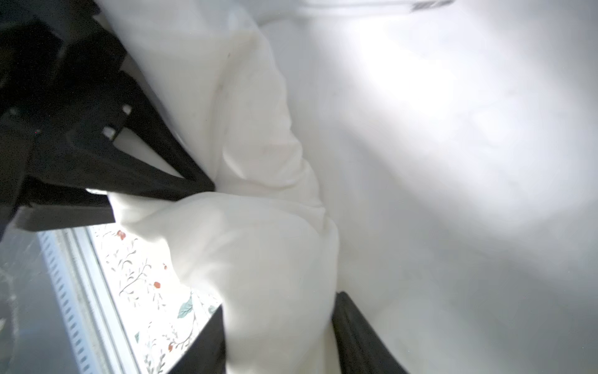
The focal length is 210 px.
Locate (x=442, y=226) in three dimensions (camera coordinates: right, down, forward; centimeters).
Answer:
(9.5, 2.5, 13.0)

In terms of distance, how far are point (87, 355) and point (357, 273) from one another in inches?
15.42

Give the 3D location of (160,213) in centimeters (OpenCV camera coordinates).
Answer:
(-7.1, 1.5, 11.4)

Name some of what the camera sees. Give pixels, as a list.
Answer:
- white shorts (258, 258)

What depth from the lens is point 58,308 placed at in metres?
0.317

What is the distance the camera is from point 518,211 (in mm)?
116

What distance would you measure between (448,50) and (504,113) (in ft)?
0.153

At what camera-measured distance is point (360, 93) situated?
0.145 metres

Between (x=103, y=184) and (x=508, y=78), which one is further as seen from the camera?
(x=508, y=78)

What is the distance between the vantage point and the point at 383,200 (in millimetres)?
143

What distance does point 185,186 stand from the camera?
0.405 feet

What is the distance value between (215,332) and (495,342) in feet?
0.529

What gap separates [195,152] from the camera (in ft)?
0.451

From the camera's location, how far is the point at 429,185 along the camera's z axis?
0.433 ft

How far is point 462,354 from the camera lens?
0.432 ft

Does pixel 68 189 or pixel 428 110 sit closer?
pixel 68 189

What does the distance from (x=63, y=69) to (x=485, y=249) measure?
224 millimetres

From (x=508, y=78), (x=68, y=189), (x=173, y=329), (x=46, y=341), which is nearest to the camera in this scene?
(x=68, y=189)
